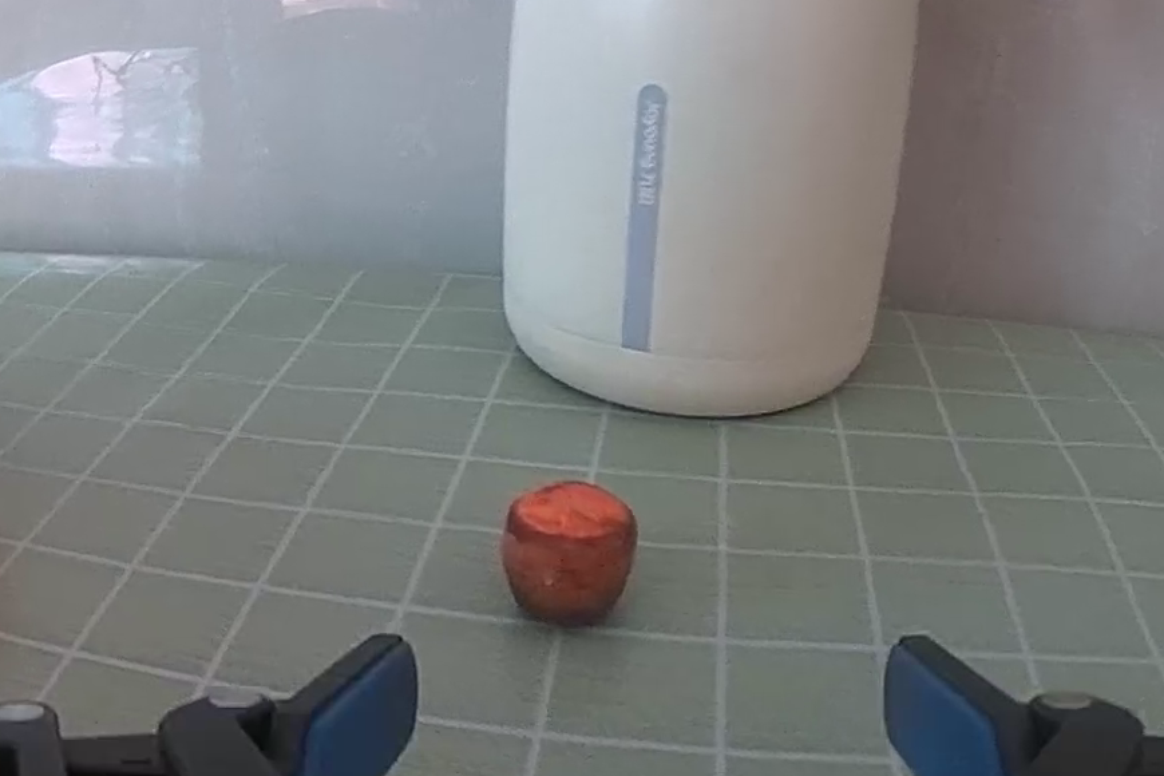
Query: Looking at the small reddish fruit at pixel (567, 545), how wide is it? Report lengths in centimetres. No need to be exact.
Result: 3 cm
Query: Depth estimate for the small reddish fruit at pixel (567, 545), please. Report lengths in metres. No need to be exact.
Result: 0.20 m
